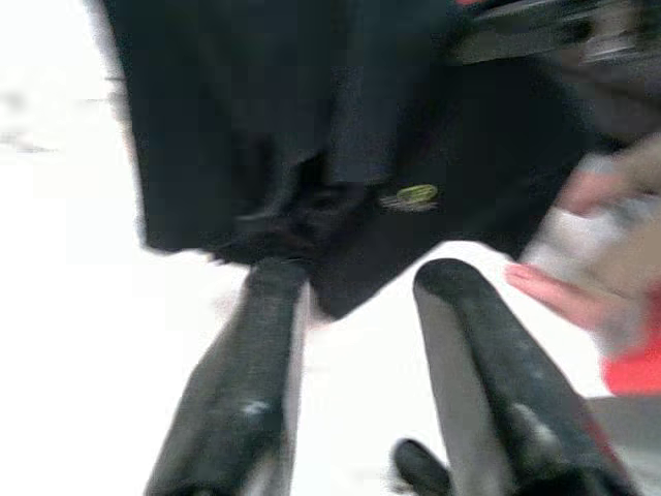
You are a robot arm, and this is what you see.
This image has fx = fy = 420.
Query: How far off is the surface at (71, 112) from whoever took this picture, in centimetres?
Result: about 95.5 cm
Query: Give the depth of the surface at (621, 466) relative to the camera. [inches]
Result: about 2.5 in
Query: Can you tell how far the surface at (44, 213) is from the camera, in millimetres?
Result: about 831 mm
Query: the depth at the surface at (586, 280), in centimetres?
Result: about 93.4 cm
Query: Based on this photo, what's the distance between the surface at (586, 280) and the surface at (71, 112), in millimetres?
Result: about 1229 mm
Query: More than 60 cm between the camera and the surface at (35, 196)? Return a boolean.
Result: true
